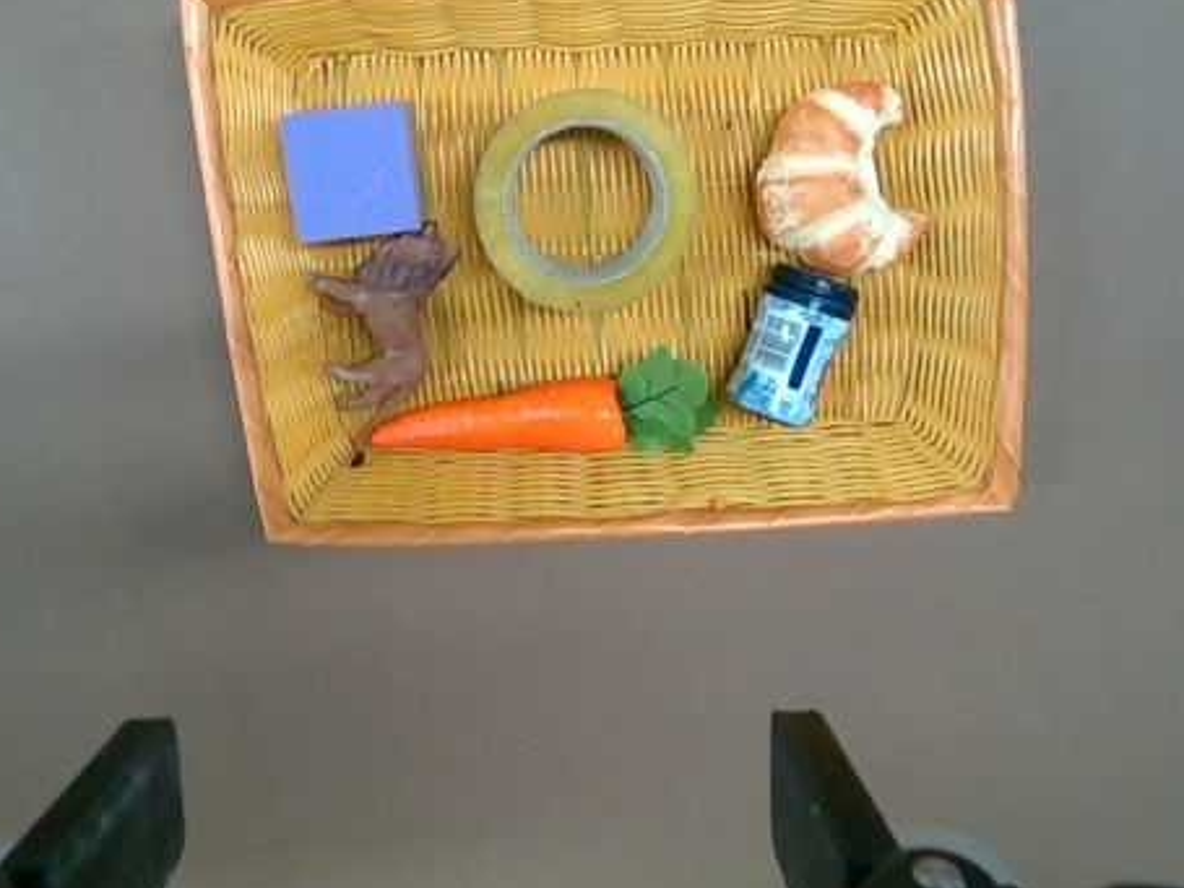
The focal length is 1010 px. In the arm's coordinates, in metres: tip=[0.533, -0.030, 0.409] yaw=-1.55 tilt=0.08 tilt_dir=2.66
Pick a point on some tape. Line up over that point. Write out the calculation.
Tape: at (565, 287)
Where the gripper would land: (545, 335)
Gap right in the picture ≈ 0.013 m
Gap up in the picture ≈ 0.031 m
Picture right, in the arm's axes = (cos(yaw), sin(yaw)) = (cos(-1.55), sin(-1.55)) = (0.021, -1.000)
Picture up, in the arm's axes = (-sin(yaw), cos(yaw)) = (1.000, 0.021)
Move = gap right × picture right + gap up × picture up = 0.013 × (0.021, -1.000) + 0.031 × (1.000, 0.021) = (0.031, -0.012) m
New position = tip + move = (0.533, -0.030) + (0.031, -0.012) = (0.564, -0.042) m
Length of the move = √(0.031² + (-0.012)²) = 0.033 m
Lined up before the move (within 0.02 m)? 0.033 ≥ 0.02, so no
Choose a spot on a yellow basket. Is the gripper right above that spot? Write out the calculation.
Yellow basket: at (722, 32)
Where the gripper would land: (545, 335)
Gap right in the picture ≈ 0.095 m
Gap up in the picture ≈ 0.159 m
Picture right, in the arm's axes = (cos(yaw), sin(yaw)) = (cos(-1.55), sin(-1.55)) = (0.021, -1.000)
Picture up, in the arm's axes = (-sin(yaw), cos(yaw)) = (1.000, 0.021)
Move = gap right × picture right + gap up × picture up = 0.095 × (0.021, -1.000) + 0.159 × (1.000, 0.021) = (0.161, -0.092) m
New position = tip + move = (0.533, -0.030) + (0.161, -0.092) = (0.694, -0.122) m
Length of the move = √(0.161² + (-0.092)²) = 0.185 m
Lined up (within 0.02 m)? 0.185 ≥ 0.02, so no
